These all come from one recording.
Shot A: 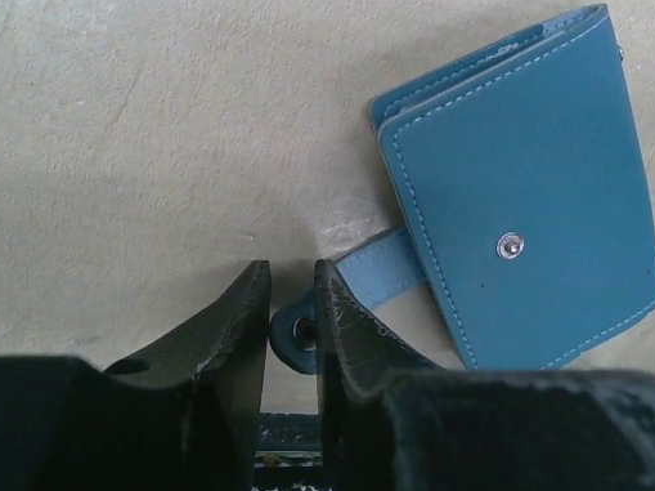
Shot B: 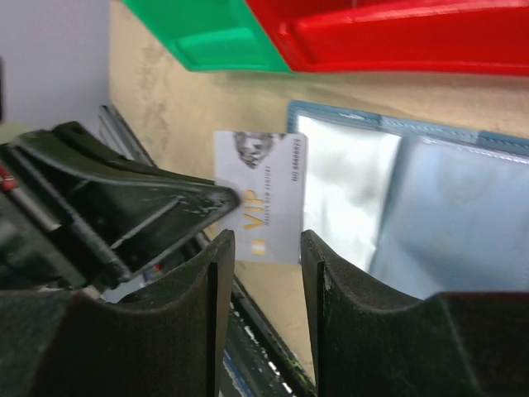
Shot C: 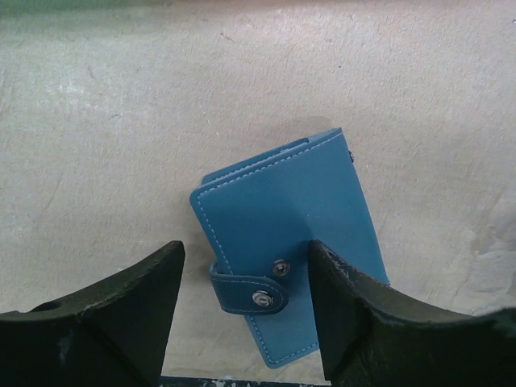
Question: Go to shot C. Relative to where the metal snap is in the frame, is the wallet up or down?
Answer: Up

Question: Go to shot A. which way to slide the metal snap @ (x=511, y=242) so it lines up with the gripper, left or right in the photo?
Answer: Left

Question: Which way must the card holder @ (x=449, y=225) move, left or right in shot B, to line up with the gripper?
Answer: Left

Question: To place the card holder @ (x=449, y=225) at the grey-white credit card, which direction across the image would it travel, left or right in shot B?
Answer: Left

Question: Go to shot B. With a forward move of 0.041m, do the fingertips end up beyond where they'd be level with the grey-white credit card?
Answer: No

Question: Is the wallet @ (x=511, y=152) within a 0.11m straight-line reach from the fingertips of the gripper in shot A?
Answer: Yes

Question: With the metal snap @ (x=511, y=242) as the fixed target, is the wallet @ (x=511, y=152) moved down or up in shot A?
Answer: Down

